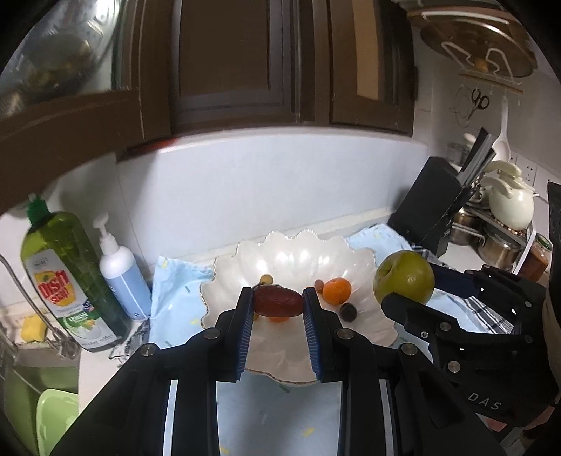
Query: Work out how far the point at (264, 396) is from the point at (414, 320). (in cm) Number only.
Result: 20.5
Query: What is the distance between the camera and the point at (204, 322) in cm? Number only.
Result: 23.0
Query: I want to know how far the point at (166, 201) is from the camera. (in cm) Number only.
Result: 29.7
Query: Depth estimate for the point at (346, 348), please. (in cm) Number only.
Result: 7.0
